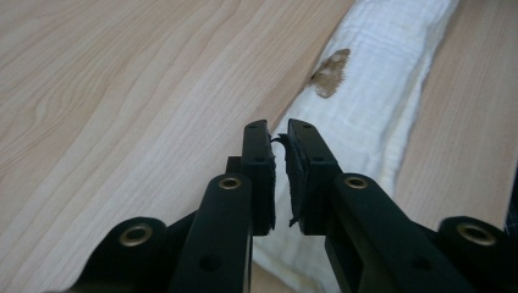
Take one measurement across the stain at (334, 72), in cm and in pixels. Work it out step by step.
True size ≈ 2.0 cm
Edges: (321, 63), (343, 78)
Apparent size = √((343 - 321)² + (78 - 63)²) = 27 px
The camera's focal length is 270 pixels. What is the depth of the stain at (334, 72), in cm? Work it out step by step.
Depth = focal length × true size / apparent size = 270 × 2.0 / 27 = 20.0 cm
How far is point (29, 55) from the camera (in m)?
0.195
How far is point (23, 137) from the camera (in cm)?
16.6
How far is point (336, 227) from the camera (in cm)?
7.5
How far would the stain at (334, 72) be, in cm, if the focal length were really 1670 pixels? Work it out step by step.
Depth = focal length × true size / apparent size = 1670 × 2.0 / 27 = 123.7 cm
